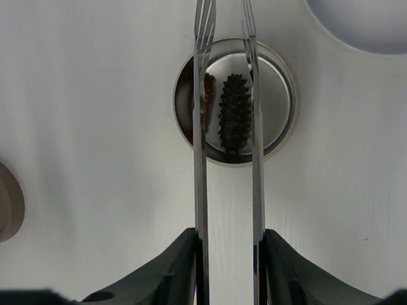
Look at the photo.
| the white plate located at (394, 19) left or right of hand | right |
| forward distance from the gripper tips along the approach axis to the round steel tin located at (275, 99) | 198 mm |
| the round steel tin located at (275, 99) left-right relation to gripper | right |
